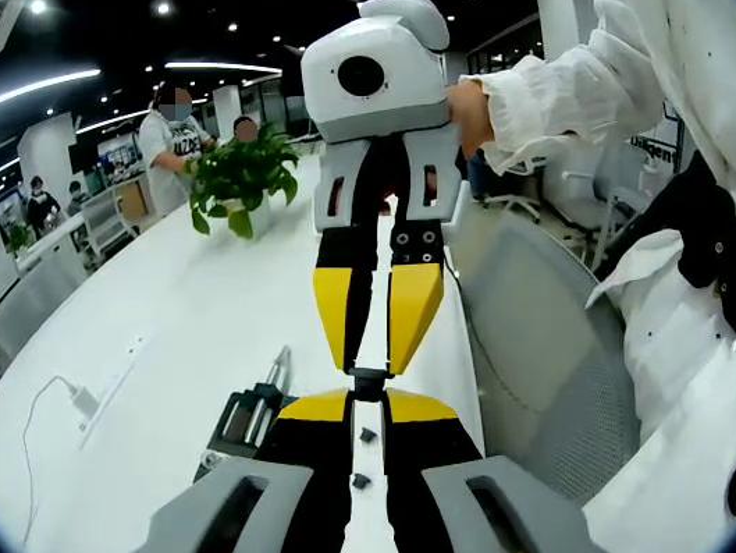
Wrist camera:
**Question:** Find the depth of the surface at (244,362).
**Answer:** 16.2in.

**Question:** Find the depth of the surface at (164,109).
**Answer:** 46.5in.

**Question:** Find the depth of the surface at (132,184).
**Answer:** 141.6in.

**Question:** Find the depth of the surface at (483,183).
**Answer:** 102.9in.

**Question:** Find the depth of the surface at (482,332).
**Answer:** 16.4in.

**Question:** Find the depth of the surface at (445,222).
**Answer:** 5.1in.

